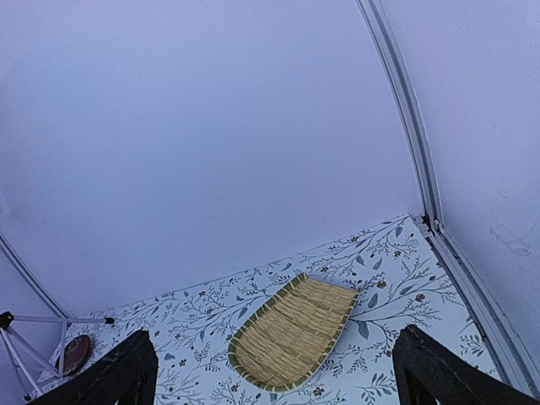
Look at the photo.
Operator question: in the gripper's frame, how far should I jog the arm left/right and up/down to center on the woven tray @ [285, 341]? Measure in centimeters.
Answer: It's 2.2cm to the right and 29.4cm down in the gripper's frame.
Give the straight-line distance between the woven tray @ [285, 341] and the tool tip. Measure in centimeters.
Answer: The fingertips are 36.9cm from the woven tray.
